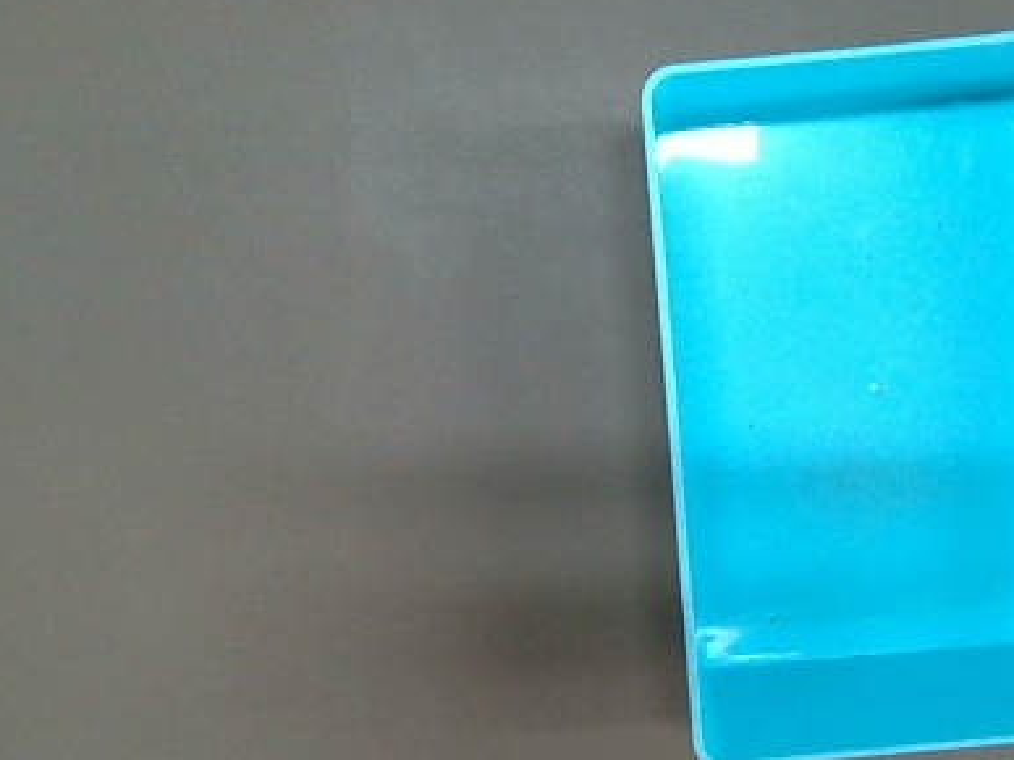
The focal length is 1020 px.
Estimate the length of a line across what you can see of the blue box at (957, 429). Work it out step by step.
Physical size ≈ 32.1 cm
Opposite edges: (926, 43), (983, 743)
Size in the image = √((983 - 926)² + (743 - 43)²) = 702 px
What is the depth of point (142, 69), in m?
0.533
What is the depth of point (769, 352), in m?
0.548
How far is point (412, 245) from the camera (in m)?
0.543
